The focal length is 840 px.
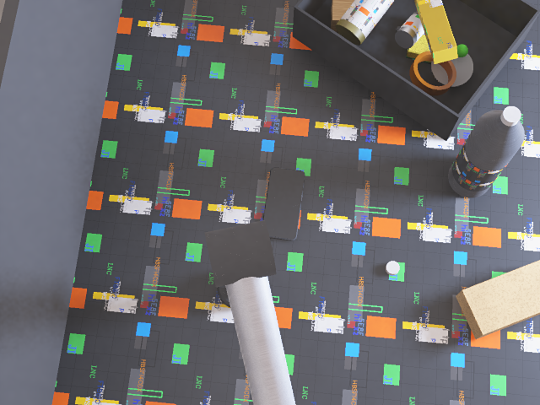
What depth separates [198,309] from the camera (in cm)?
161.8

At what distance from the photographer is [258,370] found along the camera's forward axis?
94.3 centimetres

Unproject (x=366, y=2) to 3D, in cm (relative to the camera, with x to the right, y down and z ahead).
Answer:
(19.5, -40.4, 168.8)

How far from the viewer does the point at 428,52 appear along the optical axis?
67.69 inches

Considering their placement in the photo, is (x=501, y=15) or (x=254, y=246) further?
(x=501, y=15)

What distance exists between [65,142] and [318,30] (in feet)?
1.860

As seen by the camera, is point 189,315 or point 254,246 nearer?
point 254,246

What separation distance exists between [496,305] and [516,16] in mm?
618

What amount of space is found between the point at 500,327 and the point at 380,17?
2.173 feet

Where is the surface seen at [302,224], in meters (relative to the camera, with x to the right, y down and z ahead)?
(0.065, 0.045, 1.672)

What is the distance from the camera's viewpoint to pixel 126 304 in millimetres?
1620

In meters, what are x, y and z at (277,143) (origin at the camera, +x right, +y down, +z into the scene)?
(0.015, -0.121, 1.727)

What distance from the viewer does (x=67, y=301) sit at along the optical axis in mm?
1606

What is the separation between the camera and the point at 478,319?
5.110 feet

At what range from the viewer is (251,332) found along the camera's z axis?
92.7 cm

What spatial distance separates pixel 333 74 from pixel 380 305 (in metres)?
0.502

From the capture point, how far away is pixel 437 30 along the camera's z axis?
1.641 m

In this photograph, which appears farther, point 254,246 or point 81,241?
point 81,241

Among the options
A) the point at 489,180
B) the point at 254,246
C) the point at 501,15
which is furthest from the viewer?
the point at 501,15

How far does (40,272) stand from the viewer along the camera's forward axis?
4.612 ft

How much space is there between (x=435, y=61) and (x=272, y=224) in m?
0.455

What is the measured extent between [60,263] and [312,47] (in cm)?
69.7

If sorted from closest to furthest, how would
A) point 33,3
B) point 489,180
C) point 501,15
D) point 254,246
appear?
point 254,246 → point 33,3 → point 489,180 → point 501,15
